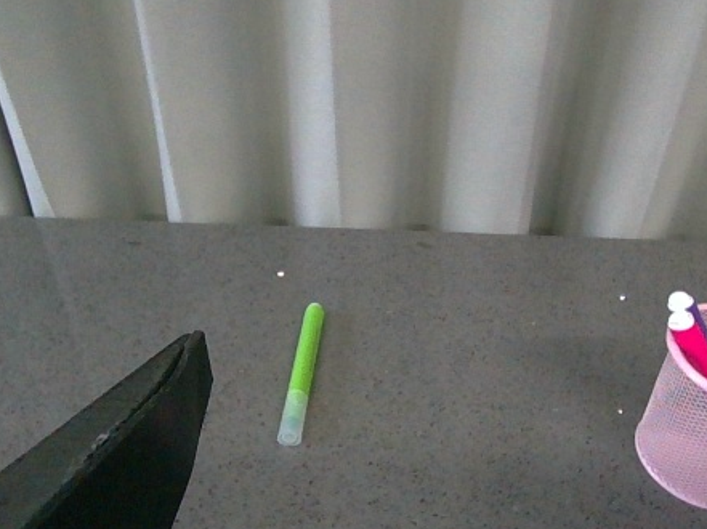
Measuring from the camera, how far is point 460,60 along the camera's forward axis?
557 mm

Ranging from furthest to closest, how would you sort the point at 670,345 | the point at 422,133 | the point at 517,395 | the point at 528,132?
the point at 422,133 > the point at 528,132 > the point at 517,395 > the point at 670,345

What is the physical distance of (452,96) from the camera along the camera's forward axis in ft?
1.92

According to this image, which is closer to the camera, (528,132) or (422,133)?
(528,132)

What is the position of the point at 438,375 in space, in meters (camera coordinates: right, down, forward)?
(0.064, 0.083, 0.483)

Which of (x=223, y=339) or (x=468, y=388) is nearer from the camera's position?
(x=468, y=388)

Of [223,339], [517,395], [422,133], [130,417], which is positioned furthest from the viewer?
[422,133]

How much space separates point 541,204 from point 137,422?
623 mm

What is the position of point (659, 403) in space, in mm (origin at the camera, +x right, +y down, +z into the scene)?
(193, 88, 393)

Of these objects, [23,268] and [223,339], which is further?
[23,268]

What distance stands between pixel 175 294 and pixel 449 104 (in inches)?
11.87

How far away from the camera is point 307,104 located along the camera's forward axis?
1.902ft

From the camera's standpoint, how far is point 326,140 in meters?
0.59

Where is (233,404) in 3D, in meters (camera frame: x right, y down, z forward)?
(-0.084, 0.098, 0.464)

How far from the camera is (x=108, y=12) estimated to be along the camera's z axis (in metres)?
0.57

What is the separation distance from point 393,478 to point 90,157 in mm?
443

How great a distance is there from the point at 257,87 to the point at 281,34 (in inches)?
2.37

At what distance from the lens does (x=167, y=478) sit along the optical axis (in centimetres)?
9.0

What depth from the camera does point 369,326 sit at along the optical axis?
52.9cm

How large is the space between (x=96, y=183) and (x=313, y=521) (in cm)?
43.5

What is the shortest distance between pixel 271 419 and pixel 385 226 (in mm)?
274

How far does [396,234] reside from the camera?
2.117 feet

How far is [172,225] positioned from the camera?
66.0 centimetres
